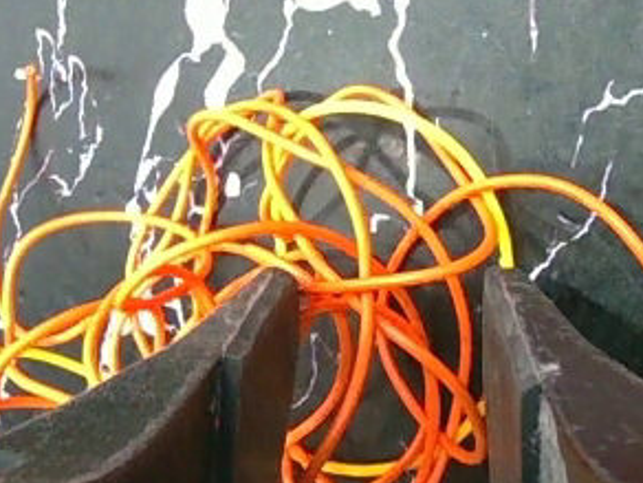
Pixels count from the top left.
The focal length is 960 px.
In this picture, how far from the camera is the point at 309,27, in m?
0.177 metres or so.
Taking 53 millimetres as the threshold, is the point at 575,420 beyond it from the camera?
yes
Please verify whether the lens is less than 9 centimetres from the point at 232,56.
no
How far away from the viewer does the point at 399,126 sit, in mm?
Somewhere near 165 millimetres.
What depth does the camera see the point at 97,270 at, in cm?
21.7 centimetres or so.
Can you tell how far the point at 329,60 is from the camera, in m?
About 0.174 metres from the camera.
